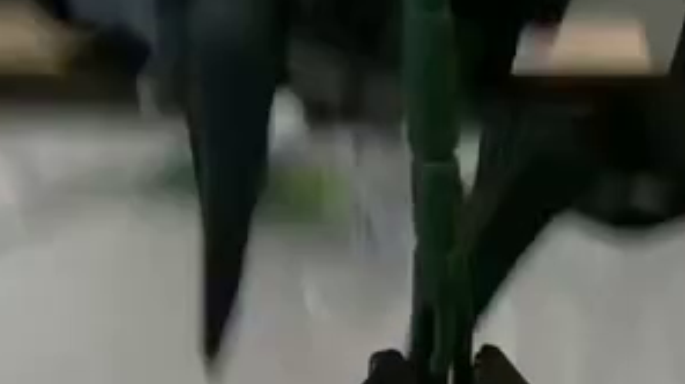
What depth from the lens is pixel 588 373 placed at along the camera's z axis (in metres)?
0.430

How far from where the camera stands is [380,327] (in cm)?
46.6

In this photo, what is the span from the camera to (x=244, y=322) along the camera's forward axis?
47.2 cm

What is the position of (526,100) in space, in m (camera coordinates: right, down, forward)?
(0.044, -0.022, 0.182)

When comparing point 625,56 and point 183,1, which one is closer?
point 183,1

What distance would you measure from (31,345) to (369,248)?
22.5 centimetres

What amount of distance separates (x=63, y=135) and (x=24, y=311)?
0.192 meters

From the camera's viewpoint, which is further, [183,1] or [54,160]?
[54,160]

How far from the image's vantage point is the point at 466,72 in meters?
0.181

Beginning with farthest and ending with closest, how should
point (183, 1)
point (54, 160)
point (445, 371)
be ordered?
1. point (54, 160)
2. point (183, 1)
3. point (445, 371)

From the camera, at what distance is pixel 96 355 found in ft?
1.506

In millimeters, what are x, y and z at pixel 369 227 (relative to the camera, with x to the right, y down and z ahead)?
(18, 24, 500)

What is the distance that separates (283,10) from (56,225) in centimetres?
43.3

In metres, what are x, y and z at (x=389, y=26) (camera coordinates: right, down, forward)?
(0.011, -0.038, 0.176)

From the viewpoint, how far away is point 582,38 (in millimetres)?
705

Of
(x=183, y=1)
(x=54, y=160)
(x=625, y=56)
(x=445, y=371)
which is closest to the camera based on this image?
(x=445, y=371)

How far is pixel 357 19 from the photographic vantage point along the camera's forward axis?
6.94 inches

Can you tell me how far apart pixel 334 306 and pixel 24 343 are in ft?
0.646

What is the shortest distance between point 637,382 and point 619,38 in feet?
1.264

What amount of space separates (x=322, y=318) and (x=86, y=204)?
0.702 feet

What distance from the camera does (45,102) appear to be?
657 mm

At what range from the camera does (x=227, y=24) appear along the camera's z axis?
15.7 centimetres

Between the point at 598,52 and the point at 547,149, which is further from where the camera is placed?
the point at 598,52
